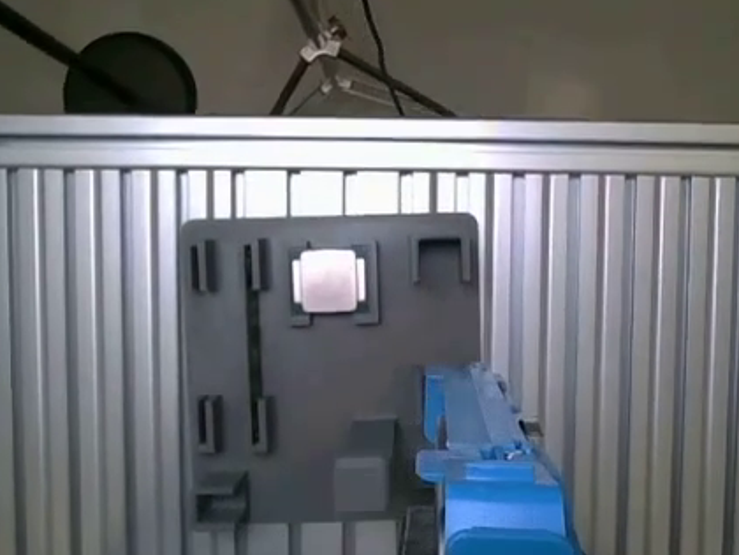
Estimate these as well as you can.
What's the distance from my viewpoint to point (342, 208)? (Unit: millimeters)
approx. 497 millimeters
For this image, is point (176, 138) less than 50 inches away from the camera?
yes
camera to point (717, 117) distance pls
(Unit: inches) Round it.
approx. 50 inches
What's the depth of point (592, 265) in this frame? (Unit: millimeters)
approx. 487 millimeters
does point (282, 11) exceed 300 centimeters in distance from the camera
no
